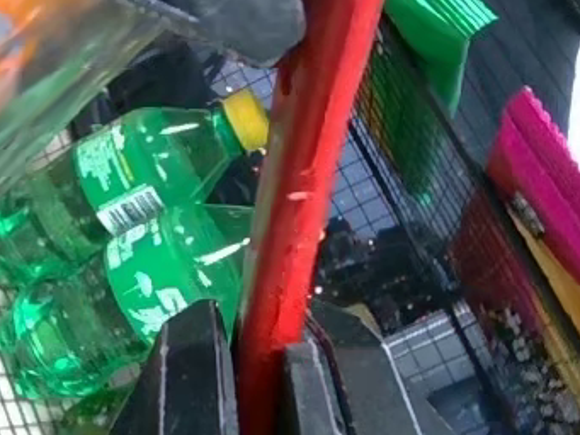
**Question:** What distance separates the spot at pixel x=250, y=45 from the spot at pixel x=102, y=265, in centimetres? Roughly is fine.
**Answer:** 24 centimeters

**Question:** please estimate depth for the spot at pixel x=70, y=289
(Unit: centimetres) Roughly is fine.
**Answer:** 29 centimeters

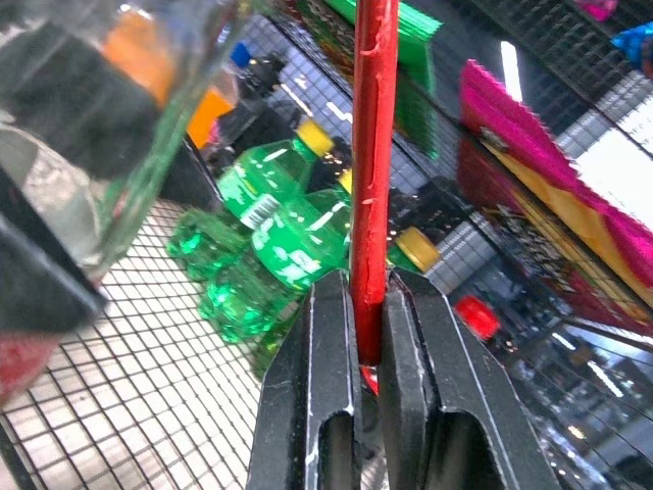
**Question:** What distance separates the spot at pixel x=570, y=285 from the spot at pixel x=567, y=168, in centimetres? Roughly is fine.
**Answer:** 13 centimeters

**Question:** please estimate depth for the spot at pixel x=361, y=183
(Unit: centimetres) Roughly is fine.
**Answer:** 8 centimeters

